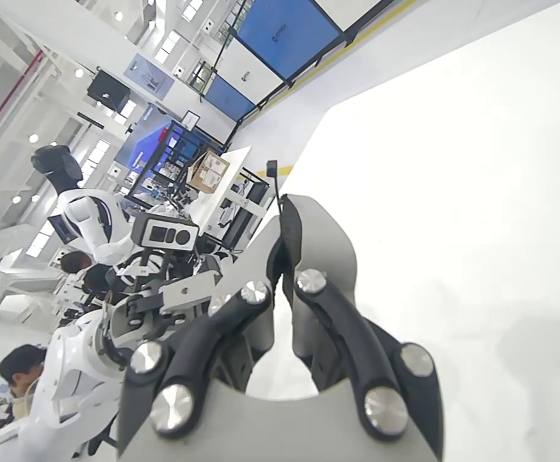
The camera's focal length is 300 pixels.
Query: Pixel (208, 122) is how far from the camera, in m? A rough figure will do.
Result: 4.77 meters or so.
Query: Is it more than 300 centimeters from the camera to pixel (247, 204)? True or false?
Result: False
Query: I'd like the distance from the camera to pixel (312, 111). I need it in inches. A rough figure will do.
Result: About 104 inches from the camera.
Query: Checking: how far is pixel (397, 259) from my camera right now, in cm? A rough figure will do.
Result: It's about 30 centimeters away.
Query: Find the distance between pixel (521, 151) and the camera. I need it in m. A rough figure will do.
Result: It's 0.24 meters away.
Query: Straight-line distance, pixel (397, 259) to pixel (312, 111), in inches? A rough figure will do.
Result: About 104 inches, straight-line.
